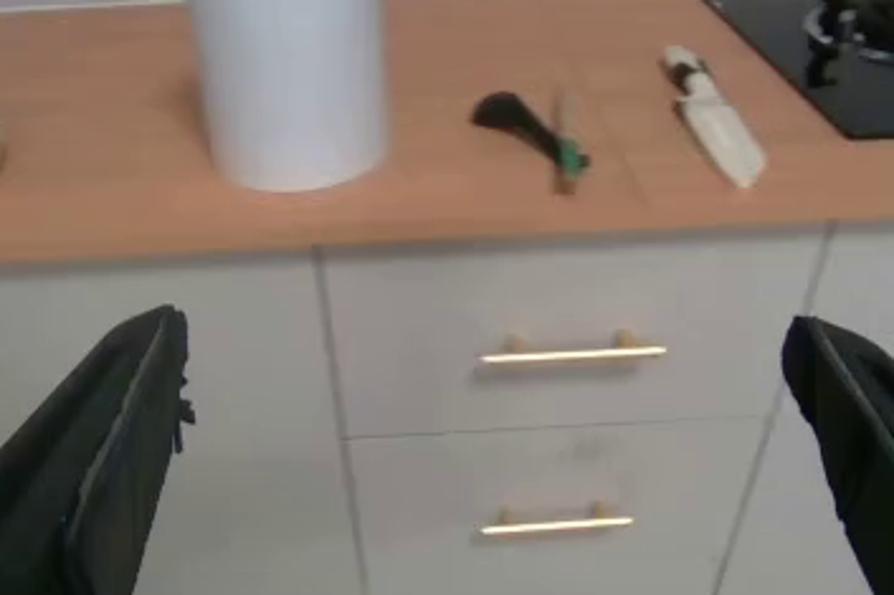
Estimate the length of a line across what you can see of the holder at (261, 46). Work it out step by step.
Actual size ≈ 12.4 cm
Endpoints: (198, 51), (380, 37)
Apparent size = √((380 - 198)² + (51 - 37)²) = 183 px
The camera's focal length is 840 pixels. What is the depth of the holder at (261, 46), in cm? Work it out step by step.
Distance from the camera = focal length · actual size / apparent size = 840 · 12.4 / 183 = 56.9 cm
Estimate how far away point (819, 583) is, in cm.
95.1
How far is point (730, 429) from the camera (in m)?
0.767
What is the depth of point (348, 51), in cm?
56.6
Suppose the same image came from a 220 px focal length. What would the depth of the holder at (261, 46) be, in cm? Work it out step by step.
Distance from the camera = focal length · actual size / apparent size = 220 · 12.4 / 183 = 14.9 cm
